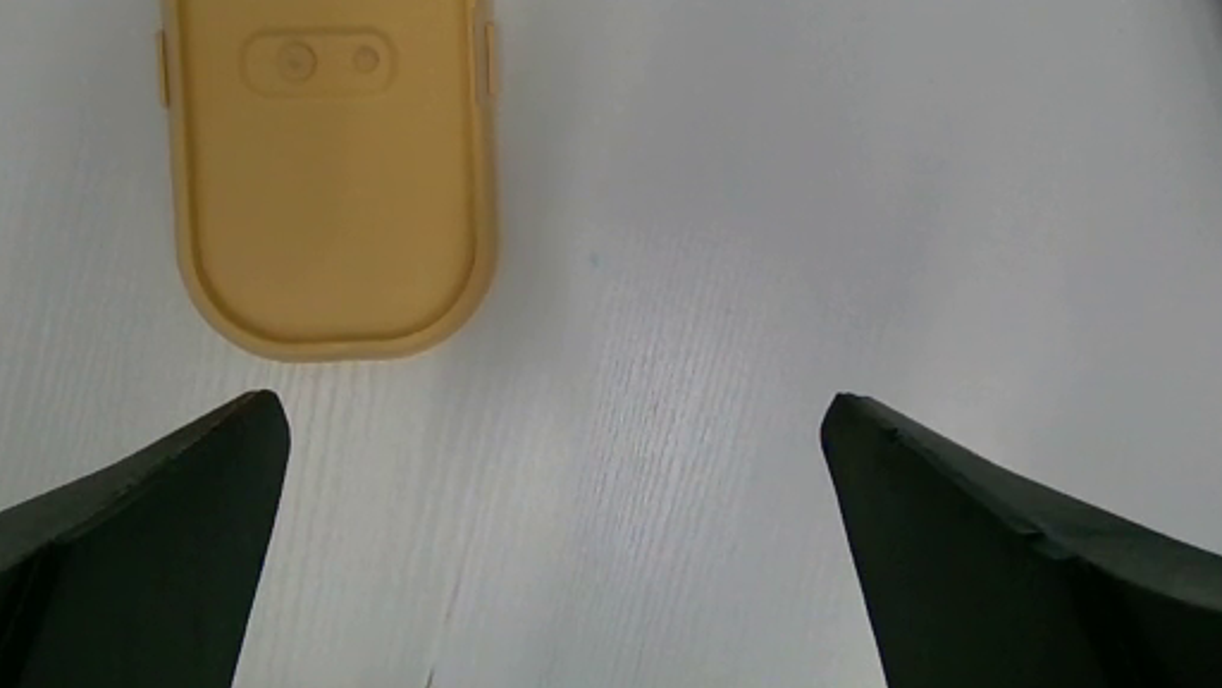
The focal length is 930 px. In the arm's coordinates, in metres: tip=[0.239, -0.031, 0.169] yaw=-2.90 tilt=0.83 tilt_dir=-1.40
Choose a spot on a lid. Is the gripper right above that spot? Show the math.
Lid: pixel (323, 13)
Going straight down, the gripper lands at: (525, 342)
Error right in the picture: about -0.065 m
Error up in the picture: about 0.103 m
Picture right, in the arm's axes = (cos(yaw), sin(yaw)) = (cos(-2.90), sin(-2.90)) = (-0.971, -0.239)
Picture up, in the arm's axes = (-sin(yaw), cos(yaw)) = (0.239, -0.971)
Move = error right * picture right + error up * picture up = -0.065 * (-0.971, -0.239) + 0.103 * (0.239, -0.971) = (0.088, -0.084) m
New position = tip + move = (0.239, -0.031) + (0.088, -0.084) = (0.327, -0.115) m
Distance to move = sqrt(0.088^2 + (-0.084)^2) = 0.122 m
Lined up (within 0.02 m)? 0.122 >= 0.02, so no
